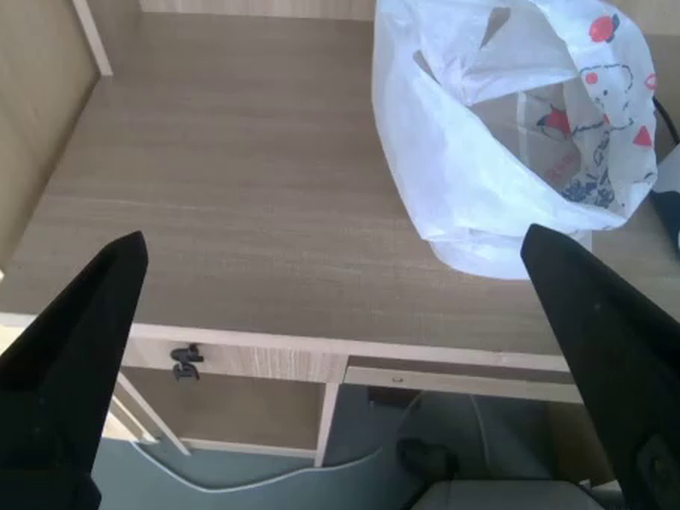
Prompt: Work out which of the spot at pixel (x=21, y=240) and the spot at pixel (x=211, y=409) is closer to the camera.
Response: The spot at pixel (x=21, y=240).

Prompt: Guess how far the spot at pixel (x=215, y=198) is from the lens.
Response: Roughly 48.7 centimetres.

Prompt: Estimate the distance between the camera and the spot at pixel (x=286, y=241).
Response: Roughly 46.4 centimetres.

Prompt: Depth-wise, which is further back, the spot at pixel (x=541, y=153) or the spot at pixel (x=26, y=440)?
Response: The spot at pixel (x=541, y=153).

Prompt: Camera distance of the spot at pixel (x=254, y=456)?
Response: Roughly 101.6 centimetres.

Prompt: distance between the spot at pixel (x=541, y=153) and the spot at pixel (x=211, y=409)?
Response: Roughly 72.8 centimetres.

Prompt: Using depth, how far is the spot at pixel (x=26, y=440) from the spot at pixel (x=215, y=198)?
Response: Roughly 43.0 centimetres.

